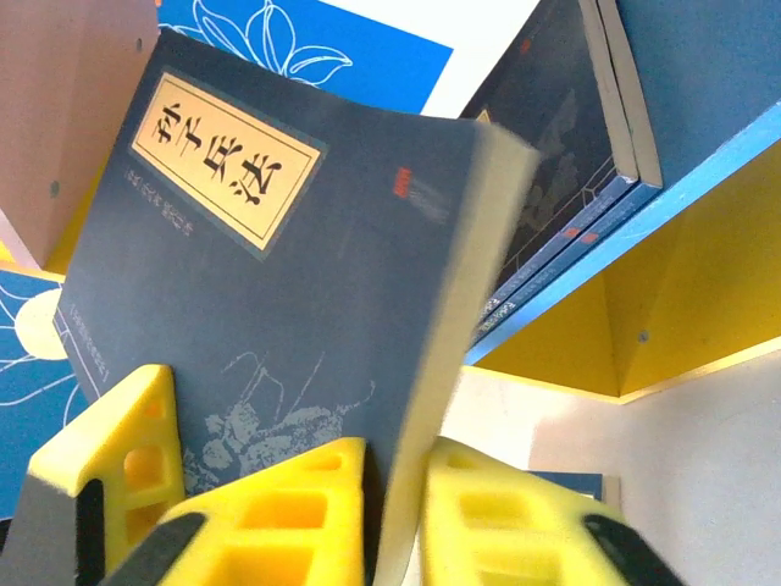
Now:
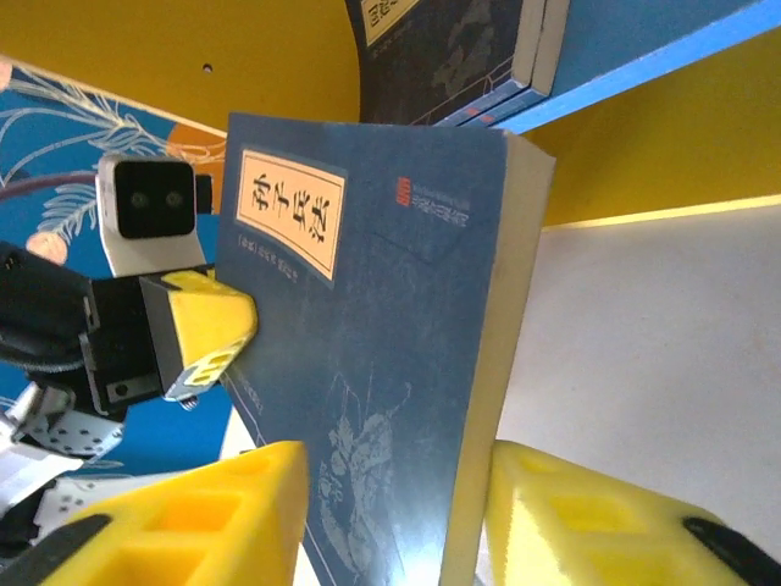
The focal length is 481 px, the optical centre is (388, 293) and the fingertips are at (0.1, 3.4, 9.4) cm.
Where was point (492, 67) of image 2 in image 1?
[587, 178]
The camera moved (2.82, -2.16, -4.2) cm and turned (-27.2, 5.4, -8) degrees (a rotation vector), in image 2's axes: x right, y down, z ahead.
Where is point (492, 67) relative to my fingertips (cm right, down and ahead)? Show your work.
In image 1: (587, 178)
Lens distortion: small
Corrected for the turn = (587, 178) rotated by (27.2, -5.4, 8) degrees = (613, -70)
Shift in y = -70 − 67 = -137 px
Pixels from centre = -70 − 293 = -363 px
Depth = (focal length × move down − pixels from centre × move ahead) / shift = (481 × (-2.16) − (-363) × (-4.2)) / (-137) = (-1038.96 − 1524.6) / (-137) = -2563.56 / (-137) = 18.7 cm
Right of the camera = (x − centre x) × depth / focal length = (492 − 388) × 18.7 / 481 = 4.0 cm
Down from the camera = (y − centre y) × depth / focal length = (67 − 293) × 18.7 / 481 = -8.8 cm
From the fingertips = (right, down, depth) − fingertips = (4.0, -8.8, 18.7) − (0.1, 3.4, 9.4) = (3.9, -12.2, 9.3) cm
Between the fingers? no
